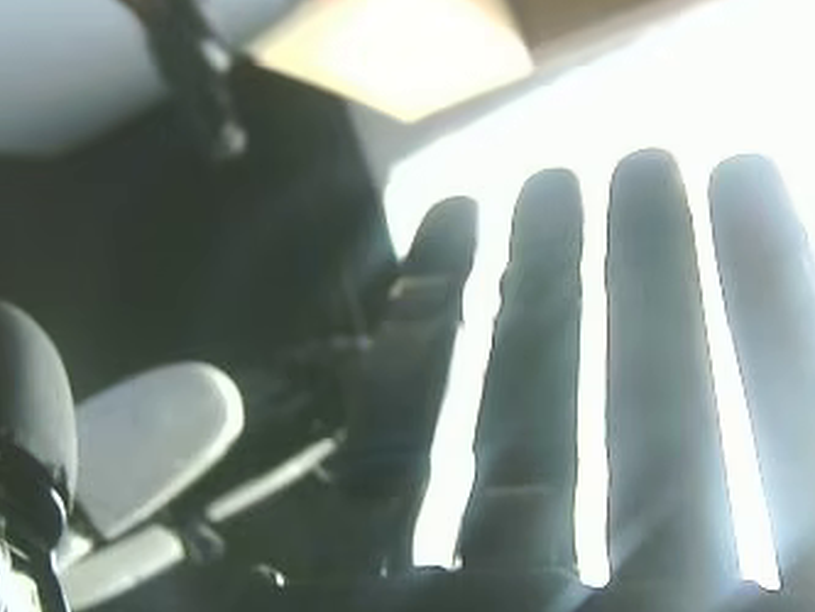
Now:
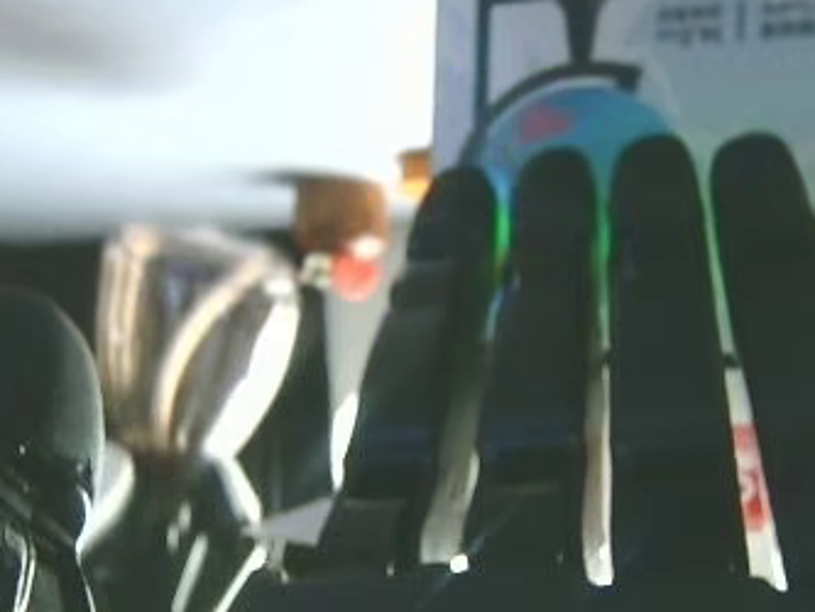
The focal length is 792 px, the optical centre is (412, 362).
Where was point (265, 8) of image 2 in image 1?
out of view
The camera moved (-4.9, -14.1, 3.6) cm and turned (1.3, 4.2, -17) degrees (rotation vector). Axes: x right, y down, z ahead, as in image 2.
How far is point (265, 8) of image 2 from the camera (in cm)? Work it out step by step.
In image 1: out of view, so can't triangulate
Depth: about 23.7 cm
